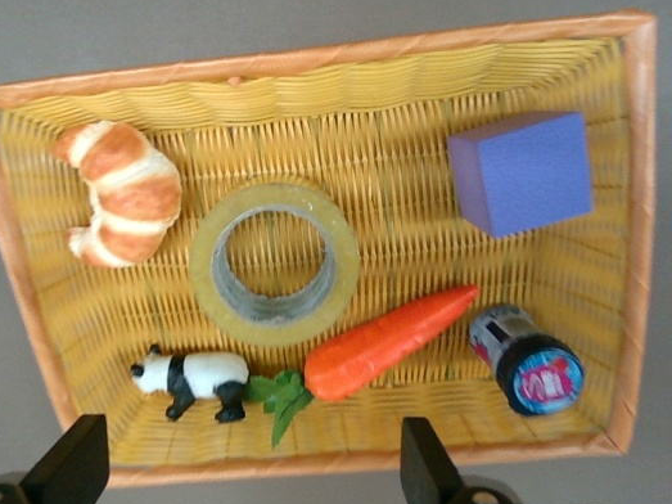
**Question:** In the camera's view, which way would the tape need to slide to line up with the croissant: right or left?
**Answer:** left

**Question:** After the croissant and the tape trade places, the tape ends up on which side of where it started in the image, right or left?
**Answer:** left

